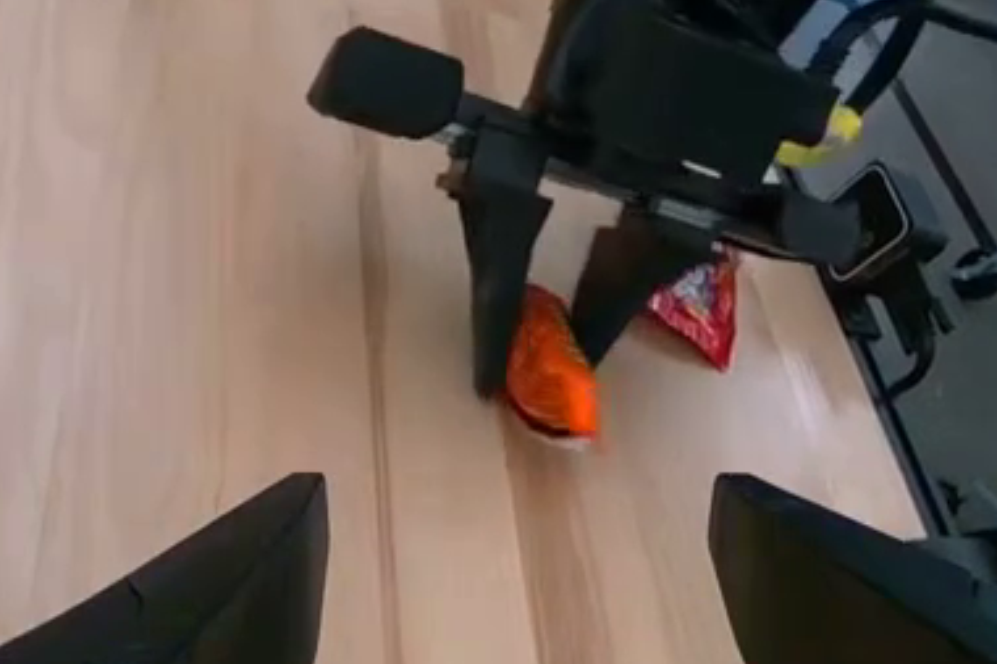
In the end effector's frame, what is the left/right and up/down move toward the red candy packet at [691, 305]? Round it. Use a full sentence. To center the red candy packet at [691, 305] on the tool axis, the gripper moves 9 cm to the right and 4 cm down.
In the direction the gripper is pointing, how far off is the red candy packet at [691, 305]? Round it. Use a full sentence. Only counting the approach direction, the red candy packet at [691, 305] is forward of the fingertip plane by 24 cm.
